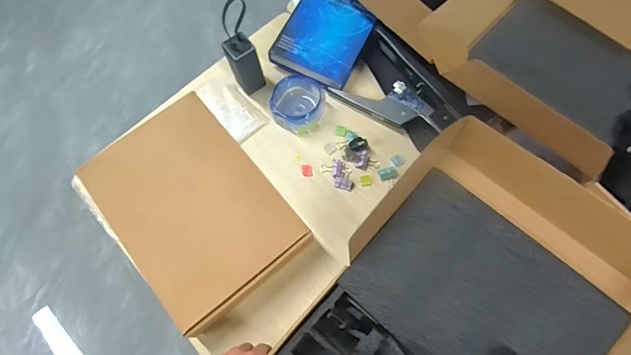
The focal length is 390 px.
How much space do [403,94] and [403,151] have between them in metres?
0.113

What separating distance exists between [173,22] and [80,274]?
44.63 inches

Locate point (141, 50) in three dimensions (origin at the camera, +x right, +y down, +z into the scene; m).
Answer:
(-0.777, -0.567, 1.733)

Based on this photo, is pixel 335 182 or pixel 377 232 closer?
pixel 377 232

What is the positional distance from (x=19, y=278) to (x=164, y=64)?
1017 mm

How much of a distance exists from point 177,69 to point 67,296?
0.989 m

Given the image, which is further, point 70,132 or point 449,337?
point 70,132

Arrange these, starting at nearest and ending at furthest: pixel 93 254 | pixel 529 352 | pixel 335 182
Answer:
pixel 529 352, pixel 335 182, pixel 93 254

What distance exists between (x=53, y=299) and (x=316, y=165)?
1.211 meters

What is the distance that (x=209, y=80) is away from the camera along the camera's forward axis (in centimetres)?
84.1

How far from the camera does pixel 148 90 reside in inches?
65.38

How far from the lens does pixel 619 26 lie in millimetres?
701

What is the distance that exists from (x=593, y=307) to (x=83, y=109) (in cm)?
177.9

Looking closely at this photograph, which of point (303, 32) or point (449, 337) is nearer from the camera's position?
point (449, 337)

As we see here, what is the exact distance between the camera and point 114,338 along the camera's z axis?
4.497ft

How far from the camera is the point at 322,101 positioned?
30.97 inches

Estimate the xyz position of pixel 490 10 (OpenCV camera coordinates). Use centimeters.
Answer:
(30.4, -29.0, 67.6)

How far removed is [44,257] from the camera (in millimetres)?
1507

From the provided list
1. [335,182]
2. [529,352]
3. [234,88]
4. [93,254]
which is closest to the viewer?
[529,352]

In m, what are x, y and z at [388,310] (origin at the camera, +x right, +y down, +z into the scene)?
(0.112, 0.205, 0.600)

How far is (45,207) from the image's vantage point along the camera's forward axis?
157.0 centimetres

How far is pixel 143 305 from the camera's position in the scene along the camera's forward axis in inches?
55.36

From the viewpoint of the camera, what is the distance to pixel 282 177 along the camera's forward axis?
76.0 cm
